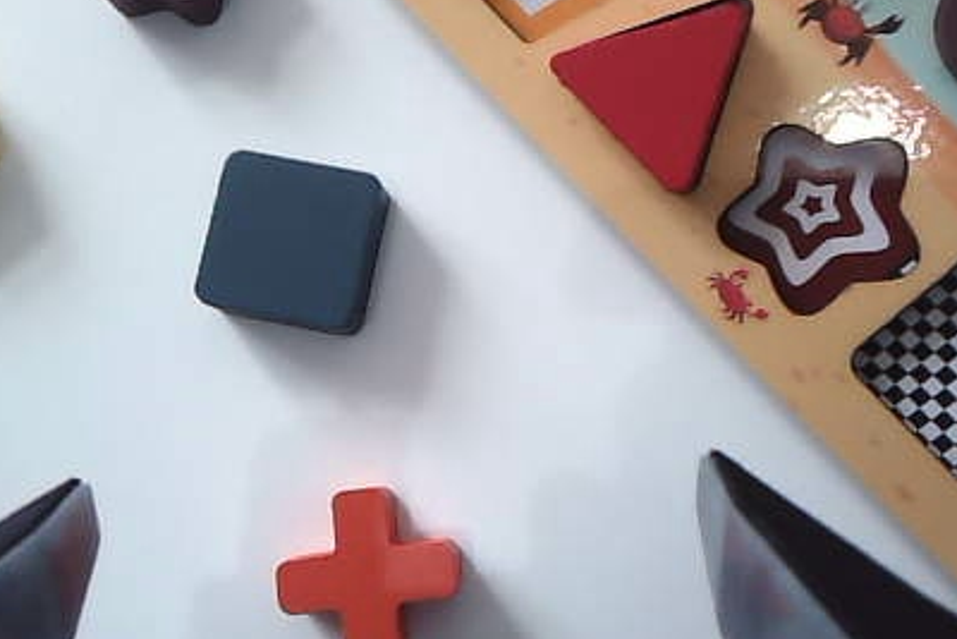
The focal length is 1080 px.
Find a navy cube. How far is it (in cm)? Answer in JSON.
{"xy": [295, 228], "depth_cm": 21.3}
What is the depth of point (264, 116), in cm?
22.9
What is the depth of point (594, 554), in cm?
21.1
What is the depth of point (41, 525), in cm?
10.6
